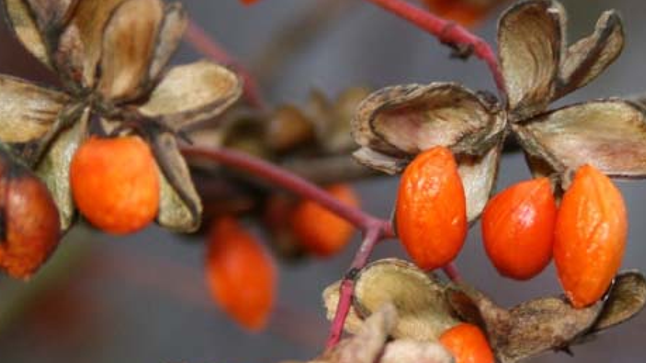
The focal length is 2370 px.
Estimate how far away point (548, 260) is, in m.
0.116
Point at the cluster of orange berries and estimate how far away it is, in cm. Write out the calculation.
Pixel: (517, 225)
Opposite edges: (396, 203), (627, 242)
Size in pixels = sqrt((627 - 396)^2 + (242 - 203)^2) = 234 px
Real size ≈ 1.1 cm
Depth = focal length * real size / size in pixels = 2370 * 1.1 / 234 = 11.1 cm
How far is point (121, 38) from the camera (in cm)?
11.6
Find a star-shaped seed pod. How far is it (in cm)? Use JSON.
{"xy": [521, 110], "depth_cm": 11.8}
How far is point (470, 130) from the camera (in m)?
0.117
